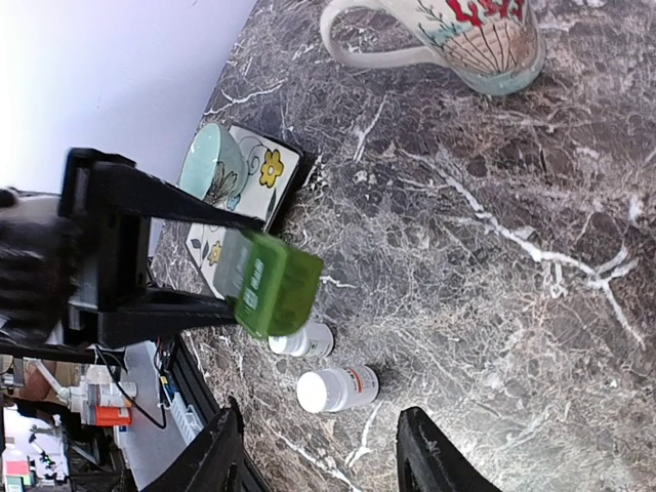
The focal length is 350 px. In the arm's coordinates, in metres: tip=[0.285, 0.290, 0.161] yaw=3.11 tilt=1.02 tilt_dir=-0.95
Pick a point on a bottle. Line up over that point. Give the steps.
Bottle: at (329, 390)
Spot straight below the gripper: (489, 376)
Gap right in the picture ~ -0.090 m
Gap up in the picture ~ -0.004 m
Picture right, in the arm's axes = (cos(yaw), sin(yaw)) = (cos(3.11), sin(3.11)) = (-1.000, 0.032)
Picture up, in the arm's axes = (-sin(yaw), cos(yaw)) = (-0.032, -1.000)
Move = gap right * picture right + gap up * picture up = -0.090 * (-1.000, 0.032) + (-0.004) * (-0.032, -1.000) = (0.090, 0.001) m
Goal = tip + move = (0.285, 0.290) + (0.090, 0.001) = (0.375, 0.291) m
Length of the move = sqrt(0.090**2 + 0.001**2) = 0.090 m
Lined up already (within 0.02 m)? 0.090 >= 0.02, so no
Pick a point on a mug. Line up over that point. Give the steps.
Mug: at (488, 40)
Spot straight below the gripper: (489, 376)
Gap right in the picture ~ 0.057 m
Gap up in the picture ~ 0.184 m
Picture right, in the arm's axes = (cos(yaw), sin(yaw)) = (cos(3.11), sin(3.11)) = (-1.000, 0.032)
Picture up, in the arm's axes = (-sin(yaw), cos(yaw)) = (-0.032, -1.000)
Move = gap right * picture right + gap up * picture up = 0.057 * (-1.000, 0.032) + 0.184 * (-0.032, -1.000) = (-0.063, -0.182) m
Goal = tip + move = (0.285, 0.290) + (-0.063, -0.182) = (0.222, 0.108) m
Length of the move = sqrt((-0.063)**2 + (-0.182)**2) = 0.193 m
Lined up already (within 0.02 m)? 0.193 >= 0.02, so no
